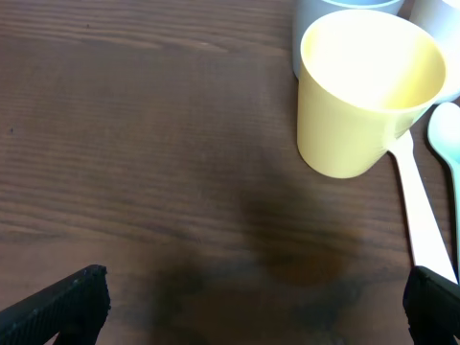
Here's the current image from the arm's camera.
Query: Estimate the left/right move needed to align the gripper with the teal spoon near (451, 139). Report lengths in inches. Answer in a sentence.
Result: The left/right gap between the gripper fingers and the teal spoon near (451, 139) measures 5.8 in to the right.
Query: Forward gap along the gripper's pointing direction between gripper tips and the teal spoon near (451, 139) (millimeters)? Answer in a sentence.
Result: The approach depth from the fingertips to the teal spoon near (451, 139) is about 145 mm.
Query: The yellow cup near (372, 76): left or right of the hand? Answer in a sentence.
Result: Relative to the gripper, the yellow cup near (372, 76) is on the right.
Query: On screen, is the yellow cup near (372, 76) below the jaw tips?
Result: No.
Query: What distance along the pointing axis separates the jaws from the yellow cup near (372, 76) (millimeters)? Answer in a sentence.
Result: The gripper's remaining advance to be level with the yellow cup near (372, 76) is 141 mm.
